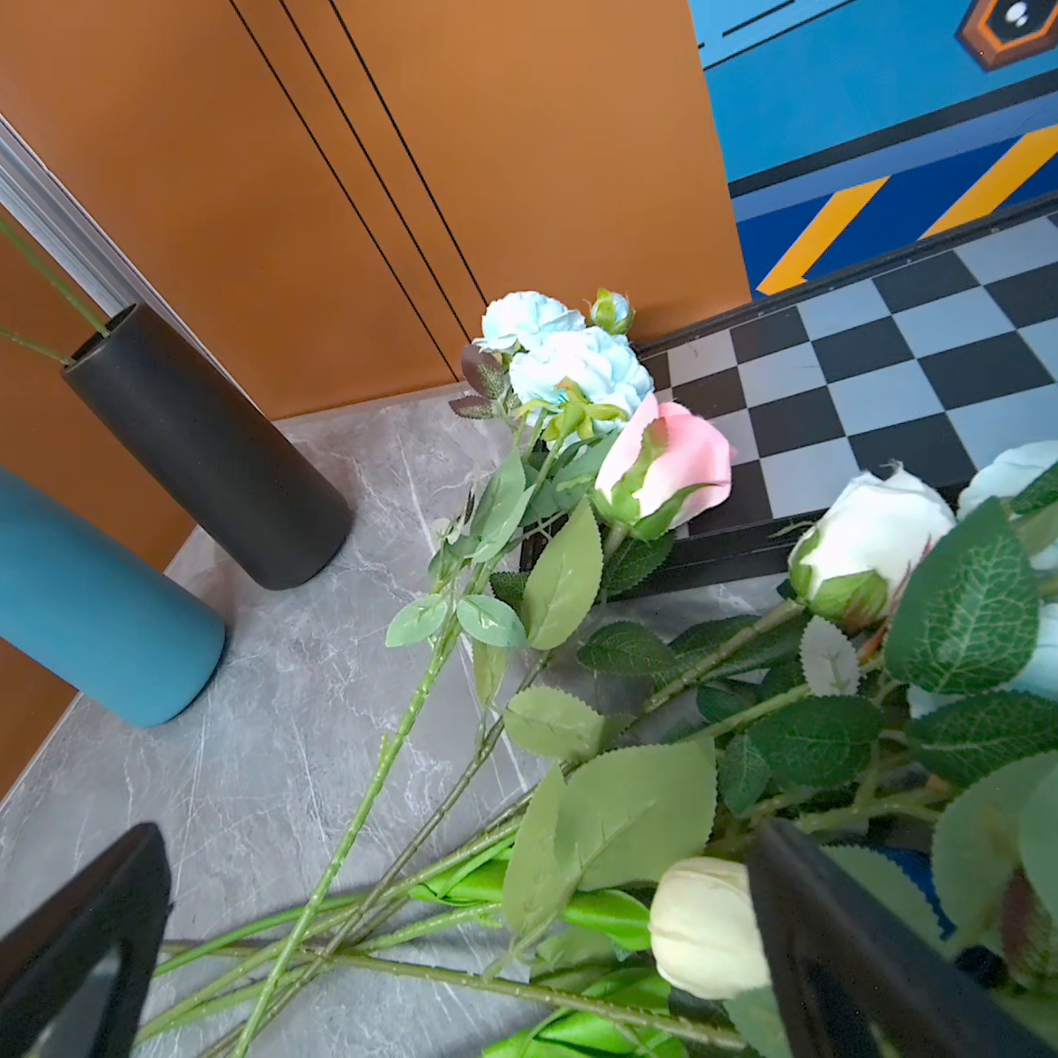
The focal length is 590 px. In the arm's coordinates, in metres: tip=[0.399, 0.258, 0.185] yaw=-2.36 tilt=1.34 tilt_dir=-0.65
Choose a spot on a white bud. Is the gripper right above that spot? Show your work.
White bud: pixel (704, 924)
Where the gripper would land: (692, 1026)
Offset right in the image ≈ 0.014 m
Offset up in the image ≈ 0.017 m
Image right, in the arm's axes = (cos(yaw), sin(yaw)) = (cos(-2.36), sin(-2.36)) = (-0.710, -0.704)
Image up, in the arm's axes = (-sin(yaw), cos(yaw)) = (0.704, -0.710)
Move = offset right × image right + offset up × image up = 0.014 × (-0.710, -0.704) + 0.017 × (0.704, -0.710) = (0.002, -0.022) m
Target = tip + move = (0.399, 0.258) + (0.002, -0.022) = (0.401, 0.236) m
Length of the move = √(0.002² + (-0.022)²) = 0.022 m
Lined up (within 0.02 m)? 0.022 ≥ 0.02, so no
